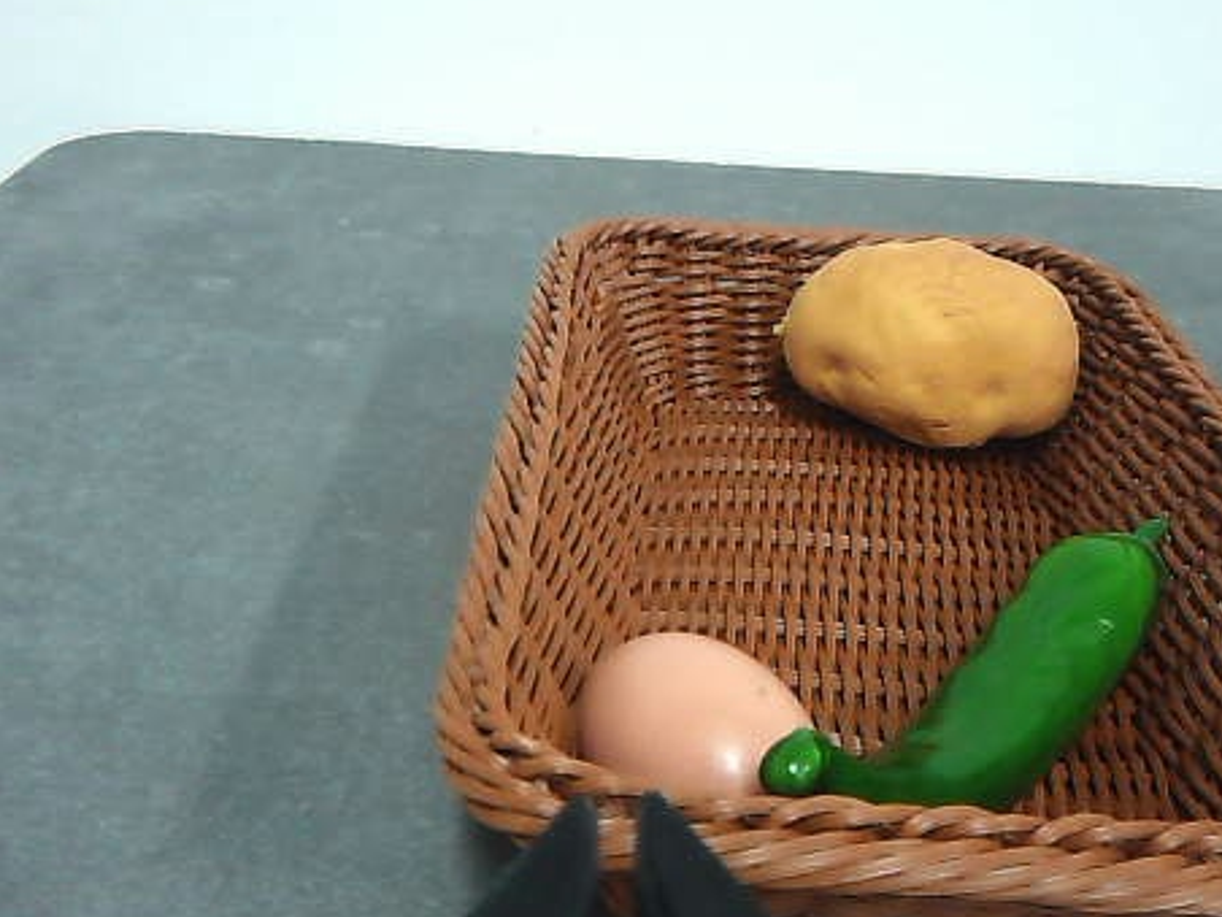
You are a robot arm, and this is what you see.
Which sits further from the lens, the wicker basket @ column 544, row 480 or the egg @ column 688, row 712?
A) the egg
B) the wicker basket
B) the wicker basket

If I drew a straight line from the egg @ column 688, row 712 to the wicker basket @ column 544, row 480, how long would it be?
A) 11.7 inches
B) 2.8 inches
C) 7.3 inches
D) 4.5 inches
B) 2.8 inches

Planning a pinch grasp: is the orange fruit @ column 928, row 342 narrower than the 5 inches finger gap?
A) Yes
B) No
A) Yes

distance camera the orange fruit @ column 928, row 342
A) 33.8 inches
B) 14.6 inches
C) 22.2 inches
B) 14.6 inches

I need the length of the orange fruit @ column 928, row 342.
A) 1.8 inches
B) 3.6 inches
B) 3.6 inches

